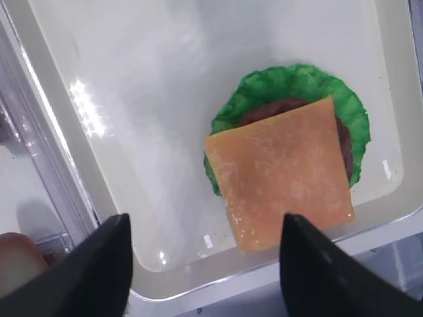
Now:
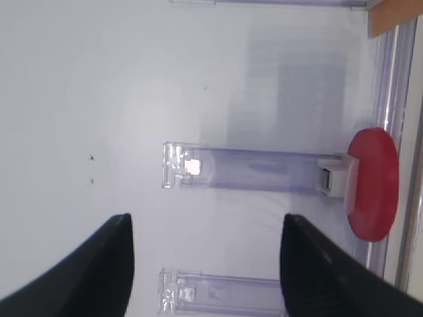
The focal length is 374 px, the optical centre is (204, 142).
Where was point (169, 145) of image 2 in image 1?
out of view
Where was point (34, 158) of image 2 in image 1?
out of view
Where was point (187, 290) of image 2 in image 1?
out of view
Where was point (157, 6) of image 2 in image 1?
out of view
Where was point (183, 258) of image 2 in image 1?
out of view
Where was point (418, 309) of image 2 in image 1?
on the gripper
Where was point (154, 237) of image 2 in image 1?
out of view
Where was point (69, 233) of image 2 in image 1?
out of view
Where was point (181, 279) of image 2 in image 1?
out of view
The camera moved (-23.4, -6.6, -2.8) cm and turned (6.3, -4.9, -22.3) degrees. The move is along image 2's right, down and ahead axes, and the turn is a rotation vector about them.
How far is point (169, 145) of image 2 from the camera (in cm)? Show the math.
Match in image 1: out of view, so can't triangulate
Depth ≈ 31.4 cm
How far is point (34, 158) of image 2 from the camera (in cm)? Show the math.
Match in image 1: out of view, so can't triangulate
Depth ≈ 32.3 cm
